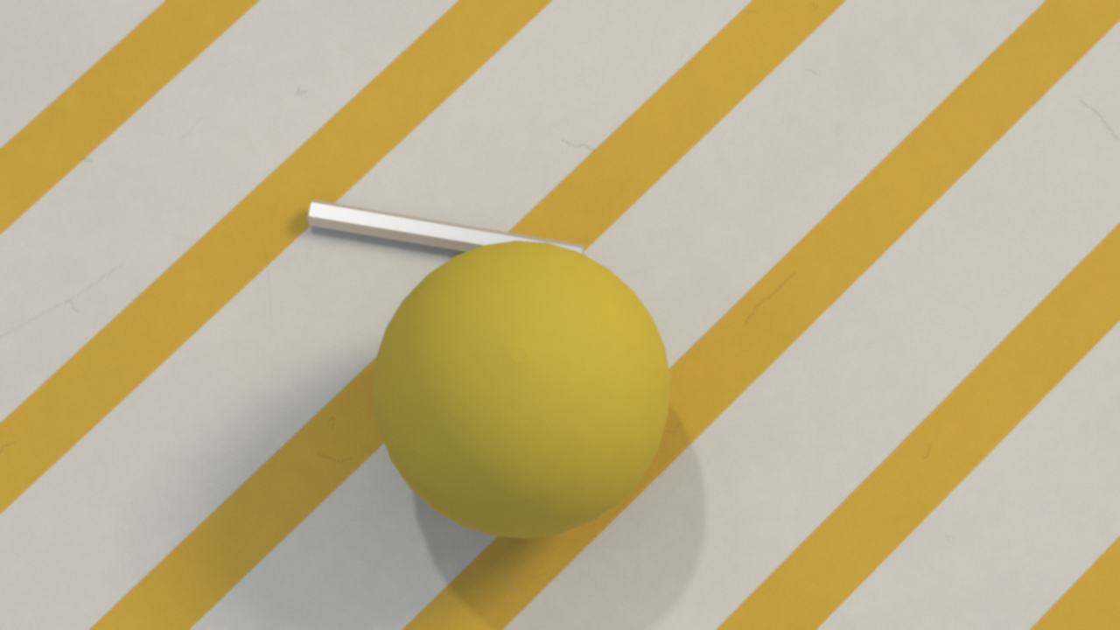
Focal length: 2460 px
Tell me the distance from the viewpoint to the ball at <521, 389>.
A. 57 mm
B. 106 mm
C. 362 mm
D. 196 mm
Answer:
C
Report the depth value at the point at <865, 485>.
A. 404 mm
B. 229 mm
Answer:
A
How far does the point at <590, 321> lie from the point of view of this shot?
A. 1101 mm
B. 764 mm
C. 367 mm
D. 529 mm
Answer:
C
